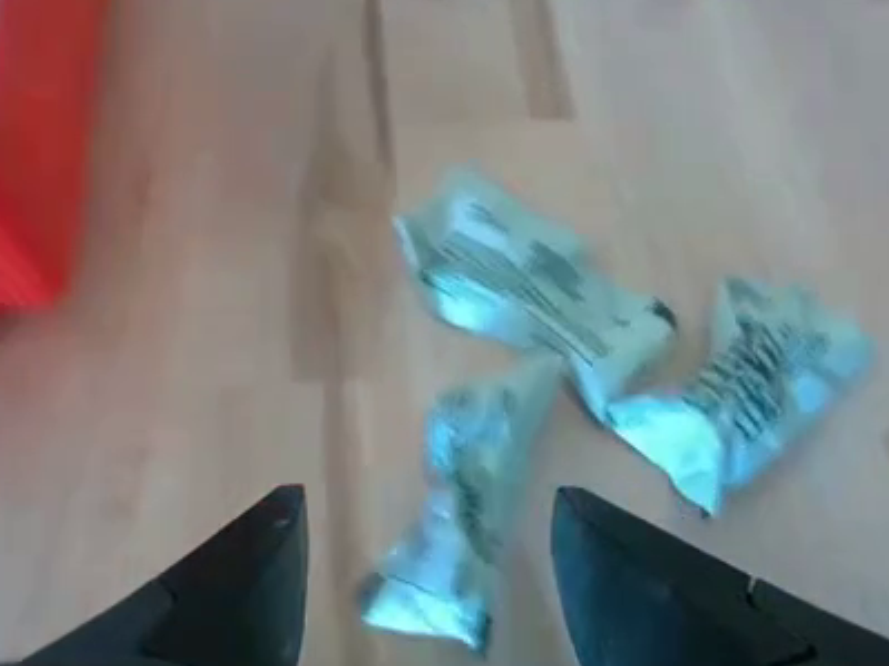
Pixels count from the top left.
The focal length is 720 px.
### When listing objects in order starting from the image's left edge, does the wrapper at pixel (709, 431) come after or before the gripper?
after

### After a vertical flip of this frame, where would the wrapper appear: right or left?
right

